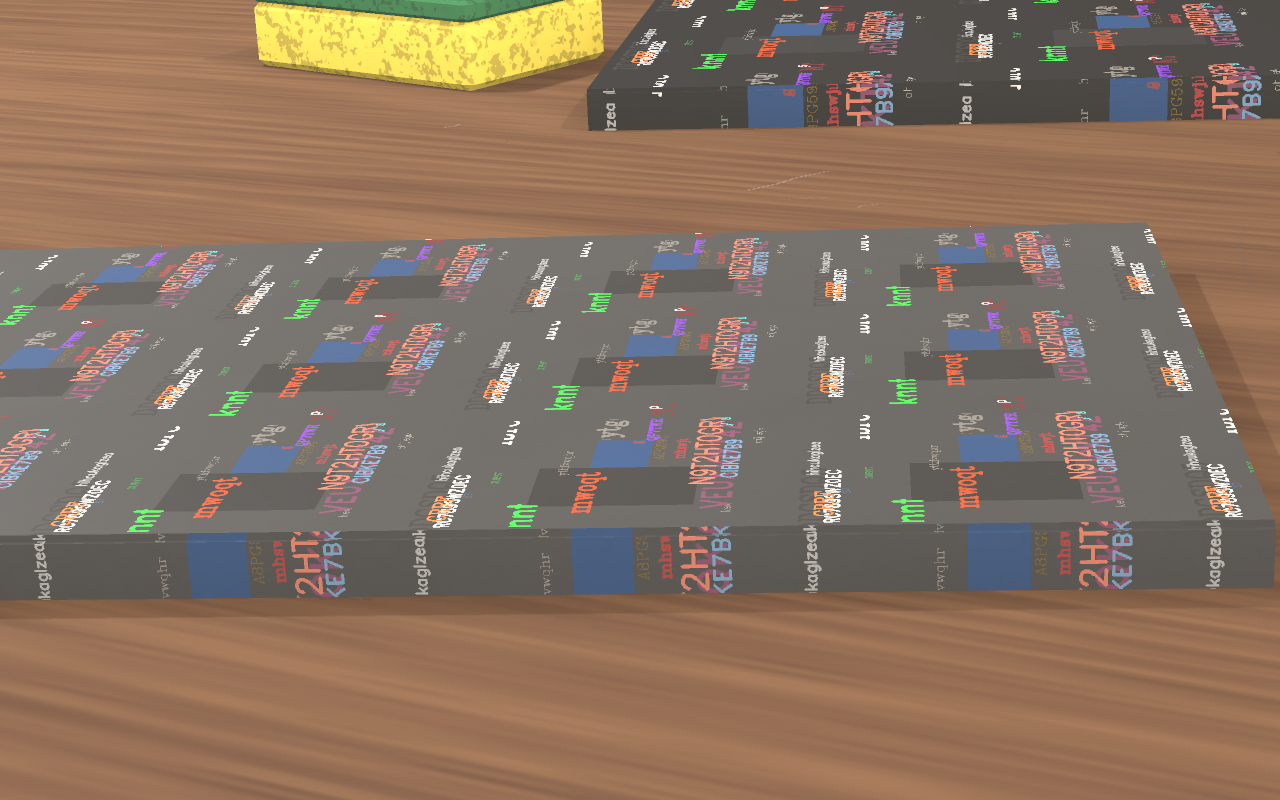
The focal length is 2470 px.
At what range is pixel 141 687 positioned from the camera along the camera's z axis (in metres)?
0.323

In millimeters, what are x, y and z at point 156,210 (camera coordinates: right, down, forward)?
(-113, -44, 577)

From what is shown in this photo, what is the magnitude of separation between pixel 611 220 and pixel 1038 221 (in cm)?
9.3

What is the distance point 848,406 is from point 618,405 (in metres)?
0.037

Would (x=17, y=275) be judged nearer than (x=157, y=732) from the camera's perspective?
No

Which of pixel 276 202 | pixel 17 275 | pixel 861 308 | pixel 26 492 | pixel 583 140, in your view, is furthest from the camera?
pixel 583 140

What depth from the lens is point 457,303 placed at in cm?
45.5

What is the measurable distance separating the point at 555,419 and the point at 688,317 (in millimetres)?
57

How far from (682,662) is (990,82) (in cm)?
33.0

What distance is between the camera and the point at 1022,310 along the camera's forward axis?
17.06 inches

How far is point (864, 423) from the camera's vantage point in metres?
0.380

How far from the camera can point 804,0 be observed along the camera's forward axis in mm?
751

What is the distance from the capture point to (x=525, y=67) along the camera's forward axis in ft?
2.323

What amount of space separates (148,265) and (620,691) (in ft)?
0.690

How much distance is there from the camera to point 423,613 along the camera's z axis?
13.47 inches

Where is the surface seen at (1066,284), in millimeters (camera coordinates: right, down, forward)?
(77, -21, 448)

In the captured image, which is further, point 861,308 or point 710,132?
point 710,132

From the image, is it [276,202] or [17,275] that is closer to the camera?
[17,275]

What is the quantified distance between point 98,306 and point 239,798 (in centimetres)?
19.2

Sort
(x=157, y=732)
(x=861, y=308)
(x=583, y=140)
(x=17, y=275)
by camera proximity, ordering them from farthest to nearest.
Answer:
(x=583, y=140)
(x=17, y=275)
(x=861, y=308)
(x=157, y=732)

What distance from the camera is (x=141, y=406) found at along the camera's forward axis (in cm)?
40.5

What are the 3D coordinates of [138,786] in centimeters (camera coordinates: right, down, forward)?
(-6.0, 4.6, 29.6)

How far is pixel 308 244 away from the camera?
19.74 inches
